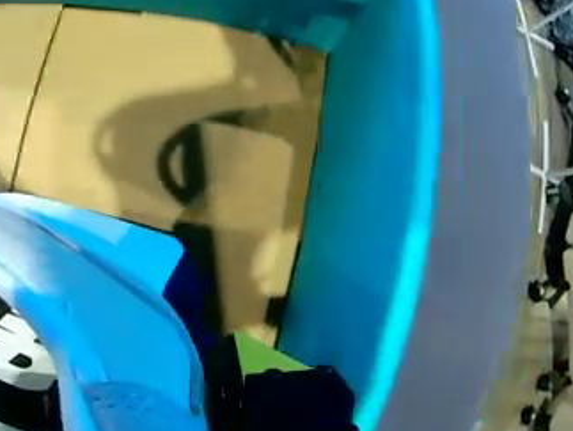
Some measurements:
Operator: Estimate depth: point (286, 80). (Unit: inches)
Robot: Around 10.4in.
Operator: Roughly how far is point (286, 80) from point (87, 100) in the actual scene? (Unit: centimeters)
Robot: 14.7cm
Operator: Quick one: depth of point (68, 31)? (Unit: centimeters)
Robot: Point (68, 31) sits about 22.7cm away.
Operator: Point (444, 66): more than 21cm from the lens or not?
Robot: yes
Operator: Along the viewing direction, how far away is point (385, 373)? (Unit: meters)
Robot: About 0.131m.
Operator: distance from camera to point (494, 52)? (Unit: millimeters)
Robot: It's about 318mm away.
